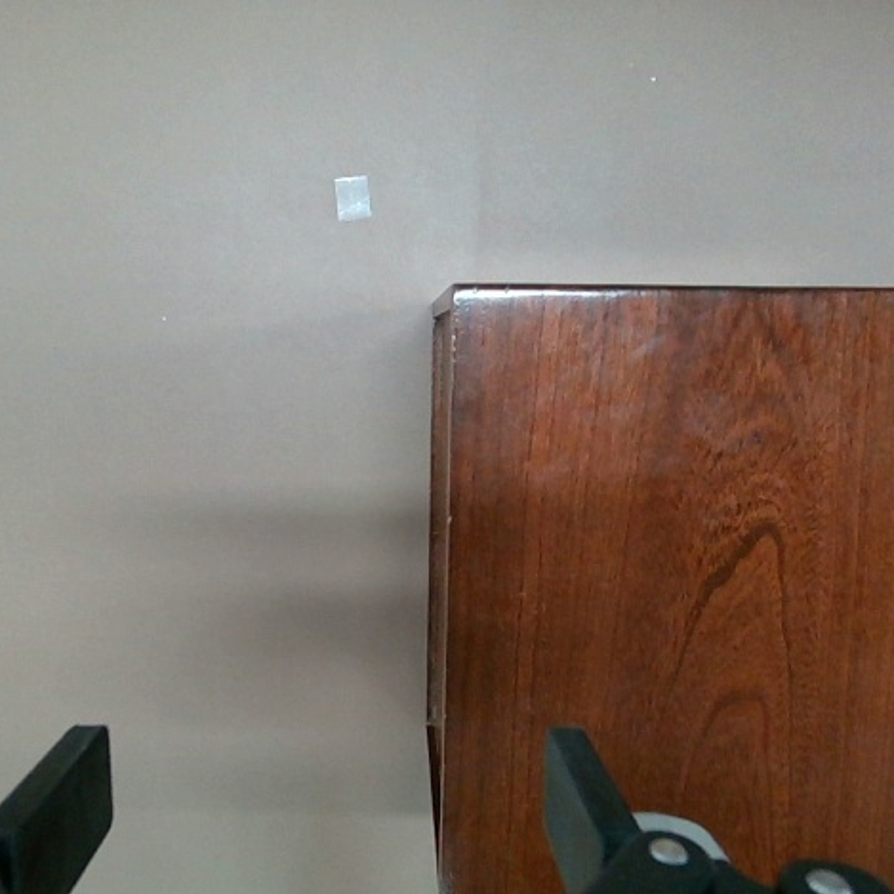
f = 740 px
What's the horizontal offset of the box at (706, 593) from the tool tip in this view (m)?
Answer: Just about 0.175 m right.
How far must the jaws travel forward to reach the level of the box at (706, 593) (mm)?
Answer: Roughly 202 mm ahead of the tips.
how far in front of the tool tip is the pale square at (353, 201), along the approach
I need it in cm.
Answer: About 39.1 cm, forward only.
